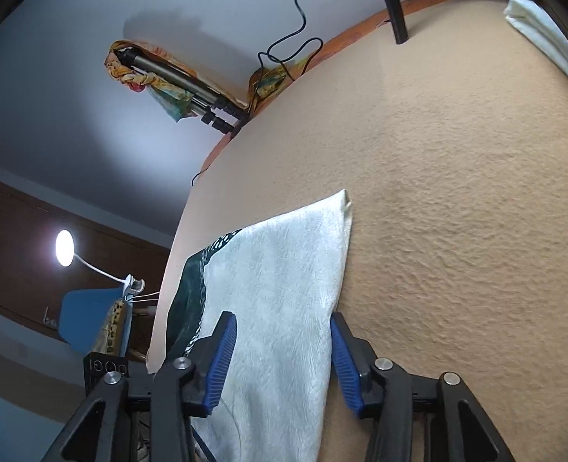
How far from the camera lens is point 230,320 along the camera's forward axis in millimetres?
110

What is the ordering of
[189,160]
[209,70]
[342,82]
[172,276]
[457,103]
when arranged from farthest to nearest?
[189,160]
[172,276]
[209,70]
[342,82]
[457,103]

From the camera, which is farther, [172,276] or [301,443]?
[172,276]

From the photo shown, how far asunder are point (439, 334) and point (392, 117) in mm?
135

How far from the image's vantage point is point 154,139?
0.620 meters

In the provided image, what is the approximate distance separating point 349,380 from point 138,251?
5.693ft

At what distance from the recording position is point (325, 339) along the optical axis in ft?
0.371

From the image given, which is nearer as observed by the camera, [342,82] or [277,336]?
[277,336]

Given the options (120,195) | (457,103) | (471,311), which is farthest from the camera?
(120,195)

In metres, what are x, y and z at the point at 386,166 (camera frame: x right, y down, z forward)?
(0.061, -0.040, 0.134)

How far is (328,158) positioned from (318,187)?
26 mm

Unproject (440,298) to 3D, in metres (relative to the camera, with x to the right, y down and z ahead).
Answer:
(0.068, 0.027, 0.085)

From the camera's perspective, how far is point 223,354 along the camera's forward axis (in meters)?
0.090

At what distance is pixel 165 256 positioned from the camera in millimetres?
1579

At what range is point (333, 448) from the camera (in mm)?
87

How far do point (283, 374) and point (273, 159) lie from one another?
0.686ft

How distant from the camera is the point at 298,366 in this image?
0.119 metres

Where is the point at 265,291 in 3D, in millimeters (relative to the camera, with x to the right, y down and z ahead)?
(-13, 42, 166)

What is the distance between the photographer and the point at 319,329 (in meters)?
0.119

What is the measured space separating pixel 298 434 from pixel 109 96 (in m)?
0.733

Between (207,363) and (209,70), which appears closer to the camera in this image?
(207,363)

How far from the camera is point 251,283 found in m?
0.182

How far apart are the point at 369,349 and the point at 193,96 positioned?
468 millimetres
